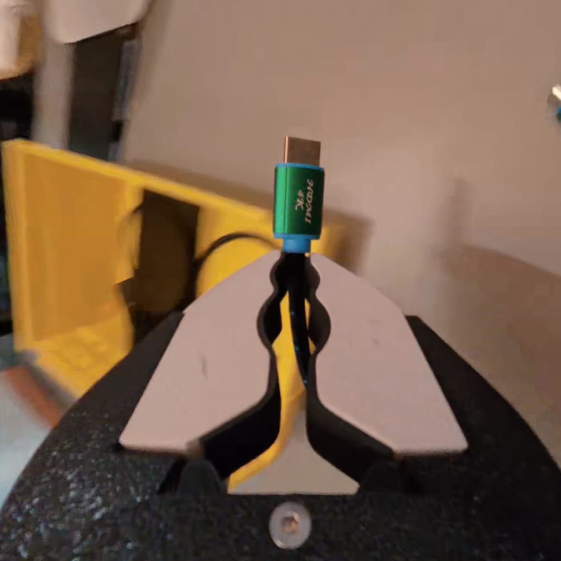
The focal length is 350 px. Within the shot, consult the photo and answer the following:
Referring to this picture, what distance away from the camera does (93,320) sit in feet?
1.422

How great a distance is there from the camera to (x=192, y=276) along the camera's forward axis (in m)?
0.362

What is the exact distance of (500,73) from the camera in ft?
0.673

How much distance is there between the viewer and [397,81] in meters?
0.237

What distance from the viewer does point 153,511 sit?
0.051 meters

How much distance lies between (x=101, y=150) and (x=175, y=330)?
0.410 meters

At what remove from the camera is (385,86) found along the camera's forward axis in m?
0.241

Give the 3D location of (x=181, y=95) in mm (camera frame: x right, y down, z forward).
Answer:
(-95, -176, 340)

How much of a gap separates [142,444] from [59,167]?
14.59 inches

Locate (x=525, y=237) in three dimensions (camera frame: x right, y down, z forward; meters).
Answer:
(0.151, -0.026, 0.211)

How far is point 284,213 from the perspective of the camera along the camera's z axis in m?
0.127

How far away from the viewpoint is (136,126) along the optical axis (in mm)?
380

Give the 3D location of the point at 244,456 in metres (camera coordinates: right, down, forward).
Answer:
(-0.007, 0.036, 0.071)

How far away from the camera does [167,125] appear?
0.356 m

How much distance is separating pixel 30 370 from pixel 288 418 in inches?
21.70
